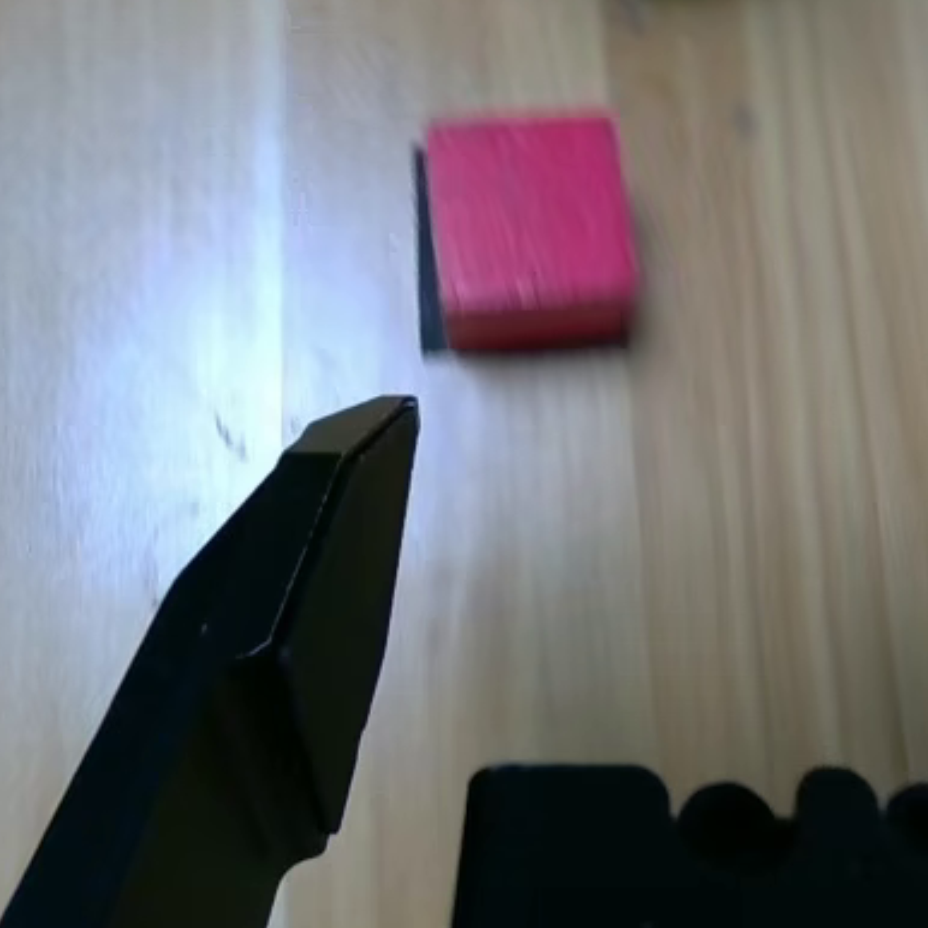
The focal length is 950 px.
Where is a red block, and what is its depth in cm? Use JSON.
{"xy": [530, 227], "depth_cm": 19.5}
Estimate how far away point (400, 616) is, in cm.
21.1
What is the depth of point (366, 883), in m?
0.20
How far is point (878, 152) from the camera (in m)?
0.25
